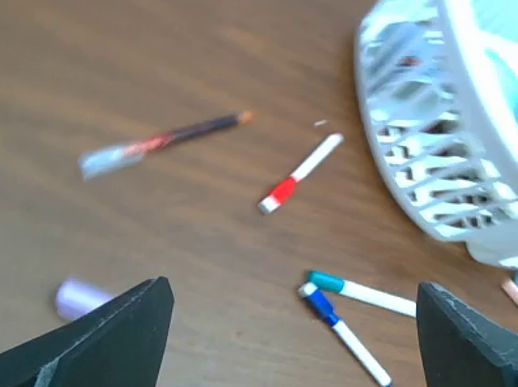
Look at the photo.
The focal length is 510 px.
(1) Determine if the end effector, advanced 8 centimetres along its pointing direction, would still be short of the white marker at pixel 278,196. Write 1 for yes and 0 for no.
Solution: 1
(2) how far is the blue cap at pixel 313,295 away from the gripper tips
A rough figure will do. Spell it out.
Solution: Twenty-six centimetres.
